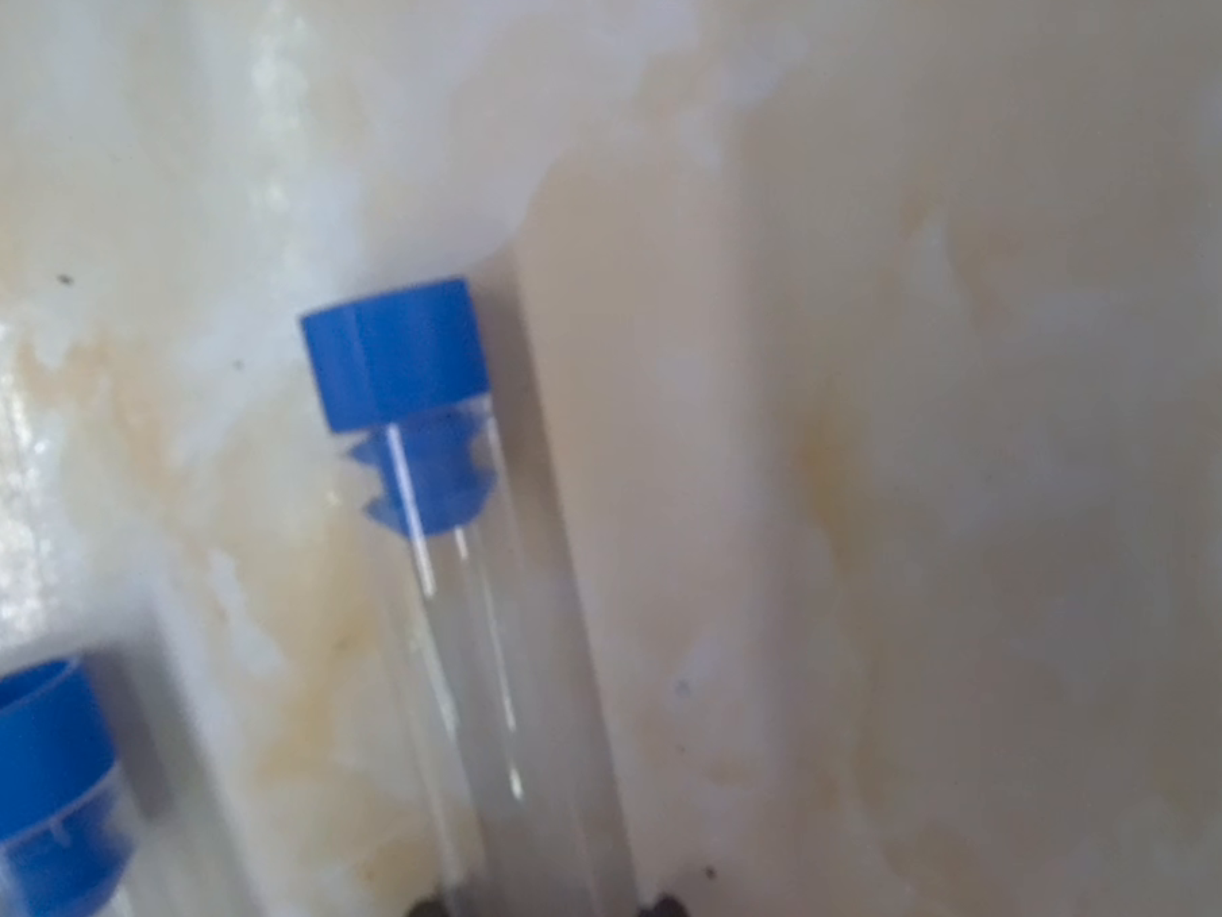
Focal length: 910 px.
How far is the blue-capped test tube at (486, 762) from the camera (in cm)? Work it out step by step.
Physical span ≈ 1.9 cm
Edge pixels: (423, 778), (603, 733)
Span in the image = √((603 − 423)² + (778 − 733)²) = 186 px
Distance = focal length × physical span / span in the image = 910 × 1.9 / 186 = 9.3 cm
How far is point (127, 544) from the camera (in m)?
0.089
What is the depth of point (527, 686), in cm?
9.5
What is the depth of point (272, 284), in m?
0.087
